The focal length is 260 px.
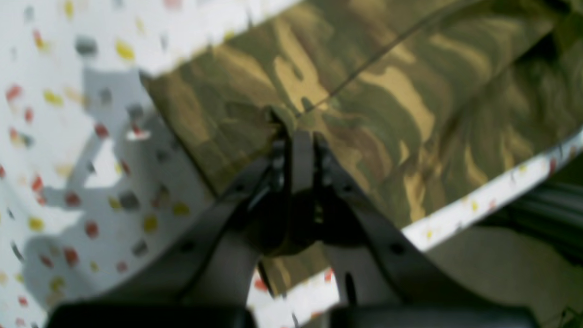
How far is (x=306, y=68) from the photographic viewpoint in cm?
18.0

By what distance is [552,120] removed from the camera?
0.728 ft

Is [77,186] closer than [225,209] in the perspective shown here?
No

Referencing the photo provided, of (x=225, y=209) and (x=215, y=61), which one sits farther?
(x=215, y=61)

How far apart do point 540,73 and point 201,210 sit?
0.32 m

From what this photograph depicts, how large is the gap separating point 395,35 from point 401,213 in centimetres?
14.7

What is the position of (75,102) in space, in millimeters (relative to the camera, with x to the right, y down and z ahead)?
(-148, -42, 177)

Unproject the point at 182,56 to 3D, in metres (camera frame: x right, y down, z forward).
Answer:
(-0.077, -0.076, 0.183)

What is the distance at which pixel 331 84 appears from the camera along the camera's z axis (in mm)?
184

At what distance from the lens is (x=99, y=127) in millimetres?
181

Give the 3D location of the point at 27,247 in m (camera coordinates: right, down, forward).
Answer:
(-0.191, 0.060, 0.184)

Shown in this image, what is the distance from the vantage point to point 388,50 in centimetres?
19.3

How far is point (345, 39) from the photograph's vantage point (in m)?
0.18

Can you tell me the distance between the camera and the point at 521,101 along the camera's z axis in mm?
225

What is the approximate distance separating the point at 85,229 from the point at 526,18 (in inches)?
14.99

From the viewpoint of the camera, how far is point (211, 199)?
200 millimetres

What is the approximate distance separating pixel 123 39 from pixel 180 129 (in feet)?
0.24

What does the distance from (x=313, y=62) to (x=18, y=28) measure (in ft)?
0.63

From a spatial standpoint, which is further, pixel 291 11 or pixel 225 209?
pixel 291 11

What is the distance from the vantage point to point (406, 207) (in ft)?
0.73

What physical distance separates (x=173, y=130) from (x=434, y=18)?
0.704ft
